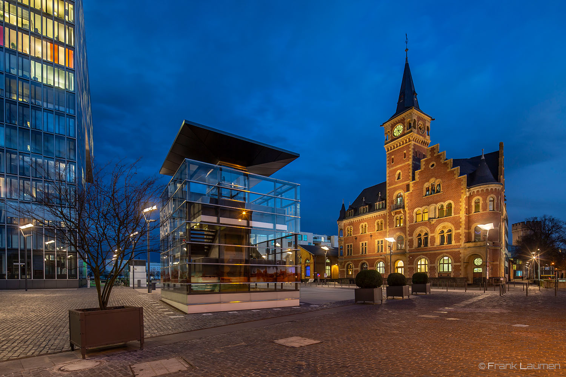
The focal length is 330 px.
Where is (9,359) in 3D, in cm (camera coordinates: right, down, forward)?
(-602, 377, 727)

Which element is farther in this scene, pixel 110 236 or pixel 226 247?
pixel 226 247

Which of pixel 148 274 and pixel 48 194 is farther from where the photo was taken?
pixel 148 274

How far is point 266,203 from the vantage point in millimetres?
18234

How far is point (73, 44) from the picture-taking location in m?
43.2

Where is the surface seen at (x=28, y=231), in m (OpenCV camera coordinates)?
(-28.97, 4.93, 37.66)

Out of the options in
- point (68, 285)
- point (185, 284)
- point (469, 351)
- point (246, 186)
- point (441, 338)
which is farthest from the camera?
point (68, 285)

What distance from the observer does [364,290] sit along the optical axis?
18.0 m

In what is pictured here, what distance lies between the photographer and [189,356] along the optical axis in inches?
289

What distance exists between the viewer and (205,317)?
13164mm

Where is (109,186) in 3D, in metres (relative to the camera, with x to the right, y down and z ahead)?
(-5.05, -0.05, 9.65)

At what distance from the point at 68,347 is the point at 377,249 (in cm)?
5420

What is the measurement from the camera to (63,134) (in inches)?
1613

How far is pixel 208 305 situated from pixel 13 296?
66.9 feet

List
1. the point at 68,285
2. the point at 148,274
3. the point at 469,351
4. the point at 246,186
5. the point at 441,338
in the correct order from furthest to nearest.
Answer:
the point at 68,285 → the point at 148,274 → the point at 246,186 → the point at 441,338 → the point at 469,351

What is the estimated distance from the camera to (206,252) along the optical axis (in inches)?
621

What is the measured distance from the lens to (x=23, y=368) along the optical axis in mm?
6578

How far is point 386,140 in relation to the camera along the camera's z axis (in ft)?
191

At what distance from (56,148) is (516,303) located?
47263 millimetres

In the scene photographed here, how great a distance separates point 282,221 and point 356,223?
47.1 meters

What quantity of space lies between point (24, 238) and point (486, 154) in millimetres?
58870

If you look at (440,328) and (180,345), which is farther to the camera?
(440,328)

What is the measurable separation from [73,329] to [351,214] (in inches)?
2387
